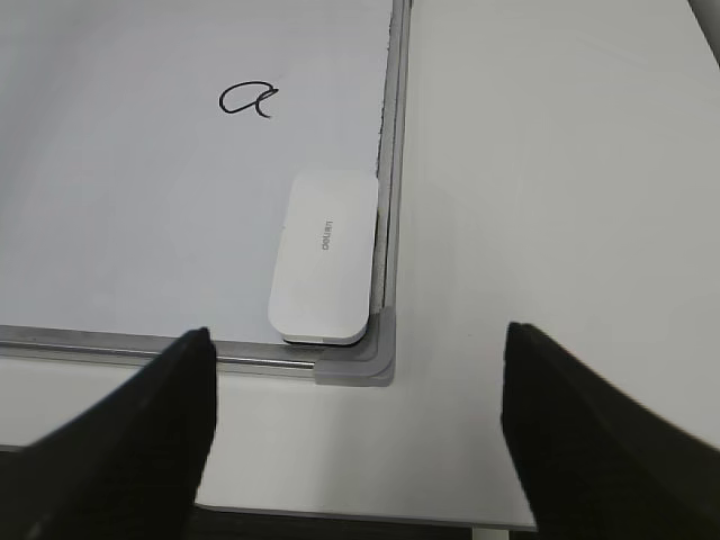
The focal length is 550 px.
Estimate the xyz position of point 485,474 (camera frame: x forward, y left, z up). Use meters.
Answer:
(0.304, -0.067, -0.123)

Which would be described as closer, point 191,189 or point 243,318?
point 243,318

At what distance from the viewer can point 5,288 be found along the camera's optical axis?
0.375m

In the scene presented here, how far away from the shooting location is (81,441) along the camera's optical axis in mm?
76

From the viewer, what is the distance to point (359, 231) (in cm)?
36.6

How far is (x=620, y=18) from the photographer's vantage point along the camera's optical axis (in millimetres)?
531

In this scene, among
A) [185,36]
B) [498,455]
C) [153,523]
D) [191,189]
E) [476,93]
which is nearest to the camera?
[153,523]

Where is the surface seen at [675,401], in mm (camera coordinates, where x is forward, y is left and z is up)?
(323, -181, -88)

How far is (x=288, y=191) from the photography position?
1.364 feet

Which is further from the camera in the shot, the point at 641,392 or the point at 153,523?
the point at 641,392

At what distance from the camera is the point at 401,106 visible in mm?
467

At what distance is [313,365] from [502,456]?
0.118 metres

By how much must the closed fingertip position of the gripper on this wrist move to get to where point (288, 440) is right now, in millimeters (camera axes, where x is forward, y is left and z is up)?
(196, 41, -84)

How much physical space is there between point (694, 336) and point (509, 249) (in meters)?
0.124

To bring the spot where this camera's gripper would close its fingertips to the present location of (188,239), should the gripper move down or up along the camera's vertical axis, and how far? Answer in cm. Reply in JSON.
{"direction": "up", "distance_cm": 3.3}

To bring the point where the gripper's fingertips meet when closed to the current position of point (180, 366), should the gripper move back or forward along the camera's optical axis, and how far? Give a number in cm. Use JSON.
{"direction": "back", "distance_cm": 2.3}

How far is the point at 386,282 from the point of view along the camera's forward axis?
36.3 centimetres

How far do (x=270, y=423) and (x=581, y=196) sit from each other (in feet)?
0.893

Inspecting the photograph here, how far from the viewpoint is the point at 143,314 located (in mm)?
360

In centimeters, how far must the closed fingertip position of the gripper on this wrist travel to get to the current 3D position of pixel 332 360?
21.3

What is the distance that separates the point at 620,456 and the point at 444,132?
40.0 cm

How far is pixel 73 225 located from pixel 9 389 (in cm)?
12.2

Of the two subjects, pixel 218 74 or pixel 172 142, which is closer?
pixel 172 142

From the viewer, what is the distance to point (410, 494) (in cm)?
30.0

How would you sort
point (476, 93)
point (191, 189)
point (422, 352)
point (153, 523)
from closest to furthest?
point (153, 523)
point (422, 352)
point (191, 189)
point (476, 93)

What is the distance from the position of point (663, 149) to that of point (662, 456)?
1.392ft

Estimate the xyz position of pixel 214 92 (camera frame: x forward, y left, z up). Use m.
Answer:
(0.482, 0.129, 0.136)
